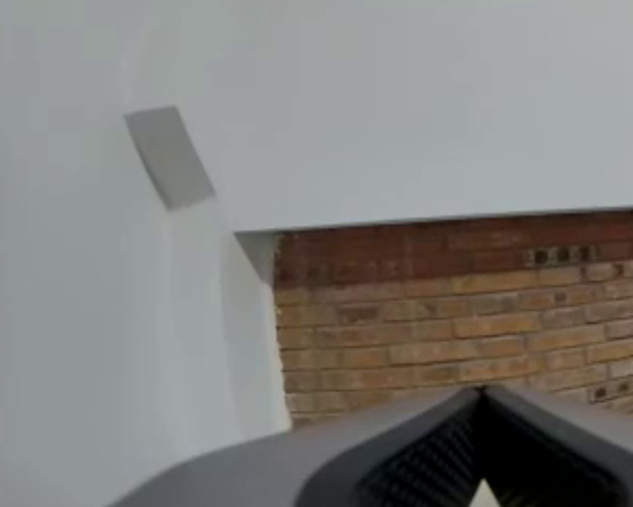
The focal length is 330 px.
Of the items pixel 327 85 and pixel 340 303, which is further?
pixel 340 303

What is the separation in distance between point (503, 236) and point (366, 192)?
383mm

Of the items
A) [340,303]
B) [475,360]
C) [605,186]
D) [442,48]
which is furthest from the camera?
[340,303]

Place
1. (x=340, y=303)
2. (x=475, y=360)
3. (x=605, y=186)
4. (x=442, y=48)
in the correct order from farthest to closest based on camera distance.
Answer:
(x=340, y=303), (x=475, y=360), (x=442, y=48), (x=605, y=186)

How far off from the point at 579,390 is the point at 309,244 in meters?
0.852

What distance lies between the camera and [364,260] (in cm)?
88.0

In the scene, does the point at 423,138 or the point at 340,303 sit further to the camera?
the point at 340,303

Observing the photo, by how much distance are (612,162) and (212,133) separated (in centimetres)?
93.4

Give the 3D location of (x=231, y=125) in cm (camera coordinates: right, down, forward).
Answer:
(-21.5, -29.6, 80.7)

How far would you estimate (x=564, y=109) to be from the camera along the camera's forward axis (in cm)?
57.3

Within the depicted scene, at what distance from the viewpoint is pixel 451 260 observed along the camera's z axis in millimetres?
802

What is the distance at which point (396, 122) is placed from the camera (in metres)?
0.708

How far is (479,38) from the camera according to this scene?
65.2cm

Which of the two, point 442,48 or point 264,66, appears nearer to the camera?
point 442,48

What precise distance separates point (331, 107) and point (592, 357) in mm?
956

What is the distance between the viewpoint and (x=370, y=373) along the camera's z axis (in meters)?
0.858

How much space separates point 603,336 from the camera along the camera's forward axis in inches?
25.20

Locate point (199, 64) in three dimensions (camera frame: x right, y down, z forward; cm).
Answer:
(-27.6, -38.4, 68.6)

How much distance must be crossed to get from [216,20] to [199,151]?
0.311 metres

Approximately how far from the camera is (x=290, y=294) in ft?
3.098

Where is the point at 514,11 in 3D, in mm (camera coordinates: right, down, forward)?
(454, -653, 622)

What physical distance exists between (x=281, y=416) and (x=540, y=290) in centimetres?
78.6

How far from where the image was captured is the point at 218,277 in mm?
784
